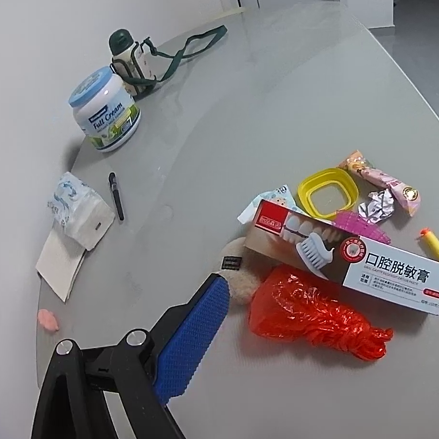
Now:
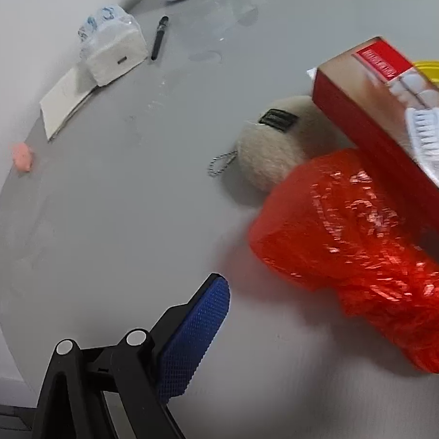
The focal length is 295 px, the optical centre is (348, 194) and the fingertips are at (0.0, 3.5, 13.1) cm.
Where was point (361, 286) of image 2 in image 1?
[313, 329]
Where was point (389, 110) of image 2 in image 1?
[287, 251]
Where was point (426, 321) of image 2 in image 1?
[349, 335]
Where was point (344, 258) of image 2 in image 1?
[299, 319]
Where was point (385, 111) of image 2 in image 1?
[285, 253]
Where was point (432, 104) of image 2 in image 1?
[308, 232]
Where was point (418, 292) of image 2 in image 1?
[340, 322]
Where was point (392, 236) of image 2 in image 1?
[319, 300]
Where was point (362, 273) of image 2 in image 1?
[310, 323]
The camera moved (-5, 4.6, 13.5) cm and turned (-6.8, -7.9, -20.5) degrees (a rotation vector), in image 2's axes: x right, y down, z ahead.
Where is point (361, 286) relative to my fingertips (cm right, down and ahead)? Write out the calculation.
Match in image 1: (313, 329)
Lens distortion: too large to triangulate
Depth by eye ~ 13.7 cm
Right of the camera = (x - centre x) * depth / focal length = (361 - 348) * 13.7 / 295 = 0.6 cm
Down from the camera = (y - centre y) * depth / focal length = (286 - 194) * 13.7 / 295 = 4.3 cm
Offset = (right, down, depth) - fingertips = (0.6, 4.3, 13.7) - (0.0, 3.5, 13.1) = (0.6, 0.8, 0.6) cm
Would closing now pinch that exact spot? maybe
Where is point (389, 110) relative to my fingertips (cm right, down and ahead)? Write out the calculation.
Match in image 1: (287, 251)
Lens distortion: small
Without the rotation = (287, 251) rotated by (6.8, 7.9, 20.5) degrees = (319, 198)
Parallax in y = 198 - 110 = 88 px
Pixels from centre = 198 - 194 = 4 px
Depth = (focal length * move down - pixels from centre * move ahead) / parallax = (295 * 4.6 - 4 * 13.5) / 88 = (1357 - 54) / 88 = 1303 / 88 = 14.8 cm
Right of the camera ~ 2.2 cm
Down from the camera ~ -4.4 cm
Offset = (right, down, depth) - fingertips = (2.2, -4.4, 14.8) - (0.0, 3.5, 13.1) = (2.2, -7.9, 1.7) cm
Would closing now pinch that exact spot? no
